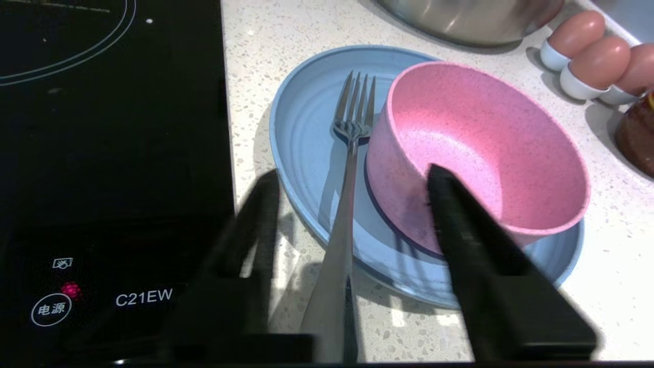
Query: The spot at x=378, y=254 from the pink bowl located at x=485, y=148, distance? Measure in millimetres.
Result: 128 millimetres
Query: What's the depth of the pink bowl located at x=485, y=148 in this frame? Measure in millimetres.
Result: 243 millimetres
Query: does the spot at x=555, y=160 sit further than 100 millimetres away from the lens
Result: Yes
Query: how far away is the spot at x=436, y=145 from the camera in this shot
Measure in millimetres.
Result: 245 millimetres
Query: depth of the spot at x=389, y=296
Measure in millimetres.
Result: 178 millimetres
Query: Can you tell how far the spot at x=373, y=47 is from the camera? Measure in millimetres.
Result: 250 millimetres
